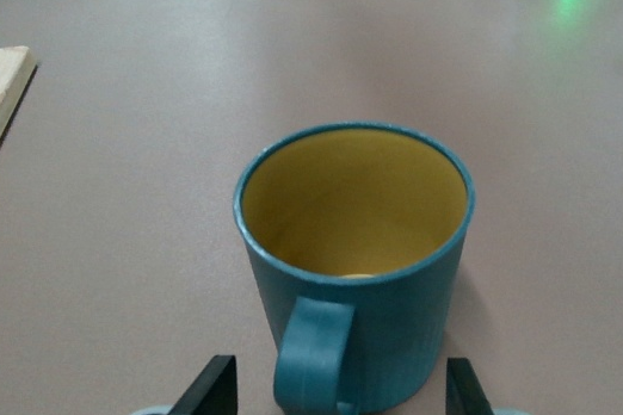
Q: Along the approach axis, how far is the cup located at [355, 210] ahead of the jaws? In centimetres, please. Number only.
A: 4.6
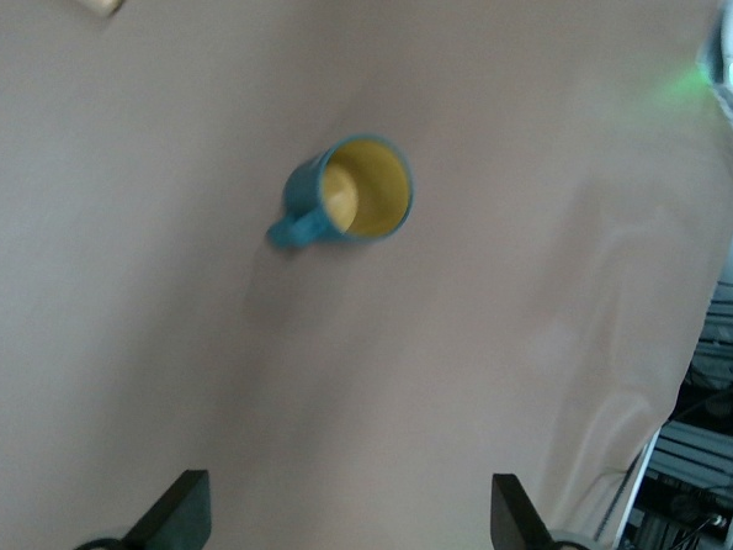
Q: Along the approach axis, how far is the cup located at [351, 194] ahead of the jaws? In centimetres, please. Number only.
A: 30.5
